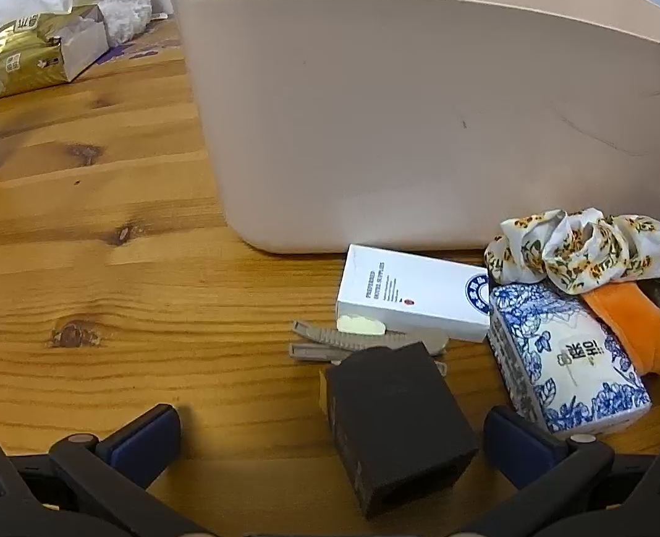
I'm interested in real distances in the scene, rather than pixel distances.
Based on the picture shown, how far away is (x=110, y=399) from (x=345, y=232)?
115 millimetres

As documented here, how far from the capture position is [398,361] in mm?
133

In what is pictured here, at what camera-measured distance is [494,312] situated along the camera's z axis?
16.7 cm

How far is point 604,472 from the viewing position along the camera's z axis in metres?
0.077

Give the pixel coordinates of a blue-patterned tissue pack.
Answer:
(568,358)

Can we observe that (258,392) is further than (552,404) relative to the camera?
Yes

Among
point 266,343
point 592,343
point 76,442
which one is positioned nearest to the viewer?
point 76,442

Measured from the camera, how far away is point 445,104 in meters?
0.142

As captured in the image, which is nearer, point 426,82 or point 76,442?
point 76,442

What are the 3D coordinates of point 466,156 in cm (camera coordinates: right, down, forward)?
(5.0, -4.1, 16.0)

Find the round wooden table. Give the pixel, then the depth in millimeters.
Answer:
(54, 281), 198 millimeters

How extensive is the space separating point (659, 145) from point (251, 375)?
0.194 meters

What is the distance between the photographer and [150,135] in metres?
0.293

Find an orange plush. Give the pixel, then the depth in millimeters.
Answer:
(635,330), 141 millimeters

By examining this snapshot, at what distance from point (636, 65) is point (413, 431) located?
5.76 inches

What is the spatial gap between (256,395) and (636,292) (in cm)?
14.7

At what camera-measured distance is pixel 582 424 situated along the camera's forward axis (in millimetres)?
127

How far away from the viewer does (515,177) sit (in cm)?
16.8

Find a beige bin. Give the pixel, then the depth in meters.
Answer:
(456, 101), 0.141 meters

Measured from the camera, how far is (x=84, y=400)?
154mm

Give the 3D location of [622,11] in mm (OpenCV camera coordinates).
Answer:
(217, -197, 254)

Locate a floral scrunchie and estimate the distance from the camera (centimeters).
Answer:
(586, 249), 13.7 centimeters

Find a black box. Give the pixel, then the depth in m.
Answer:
[397,428], 0.118 m
